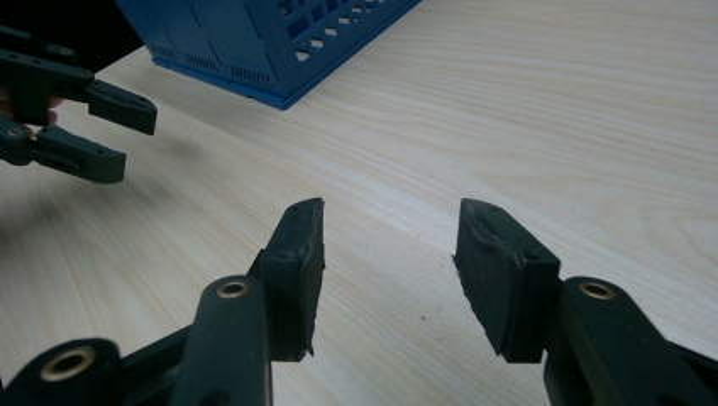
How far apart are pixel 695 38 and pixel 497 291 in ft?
0.920

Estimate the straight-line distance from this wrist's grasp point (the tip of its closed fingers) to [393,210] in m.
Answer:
0.091

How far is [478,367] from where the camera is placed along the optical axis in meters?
0.142

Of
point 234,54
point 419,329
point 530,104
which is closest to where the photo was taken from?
point 419,329

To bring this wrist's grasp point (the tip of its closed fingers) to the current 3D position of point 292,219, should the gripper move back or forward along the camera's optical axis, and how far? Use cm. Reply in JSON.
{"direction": "back", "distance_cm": 2.3}

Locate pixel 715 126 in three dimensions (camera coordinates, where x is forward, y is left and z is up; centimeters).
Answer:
(19.0, -18.5, 4.0)

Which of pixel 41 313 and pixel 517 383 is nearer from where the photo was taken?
pixel 517 383

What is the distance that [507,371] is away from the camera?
13.9 centimetres

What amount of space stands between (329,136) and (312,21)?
0.099m

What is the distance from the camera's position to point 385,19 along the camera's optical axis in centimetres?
34.7

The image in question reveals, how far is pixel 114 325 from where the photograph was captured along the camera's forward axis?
0.637ft

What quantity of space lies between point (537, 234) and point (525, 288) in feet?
0.380

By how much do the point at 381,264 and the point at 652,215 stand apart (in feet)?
0.413

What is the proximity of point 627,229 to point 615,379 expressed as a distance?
14.4 cm

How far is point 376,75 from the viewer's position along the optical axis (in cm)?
29.9

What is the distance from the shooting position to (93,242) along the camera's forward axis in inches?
9.52

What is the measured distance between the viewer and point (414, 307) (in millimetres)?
164

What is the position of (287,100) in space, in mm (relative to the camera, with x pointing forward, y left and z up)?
(293, 57, 81)

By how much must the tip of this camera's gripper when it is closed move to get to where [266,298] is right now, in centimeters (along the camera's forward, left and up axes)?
(-3.9, 2.7, -1.3)

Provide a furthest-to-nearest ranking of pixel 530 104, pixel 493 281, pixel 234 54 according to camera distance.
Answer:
pixel 234 54 > pixel 530 104 > pixel 493 281

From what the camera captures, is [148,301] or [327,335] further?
[148,301]

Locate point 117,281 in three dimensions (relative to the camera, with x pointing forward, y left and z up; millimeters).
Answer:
(215, 141, -46)

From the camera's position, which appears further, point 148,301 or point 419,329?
point 148,301

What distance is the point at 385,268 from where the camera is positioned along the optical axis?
0.181 meters

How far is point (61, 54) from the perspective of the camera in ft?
0.800

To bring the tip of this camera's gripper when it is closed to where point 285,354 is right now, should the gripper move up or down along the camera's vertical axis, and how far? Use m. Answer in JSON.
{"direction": "down", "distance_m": 0.026}

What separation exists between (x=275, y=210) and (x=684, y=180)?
8.36 inches
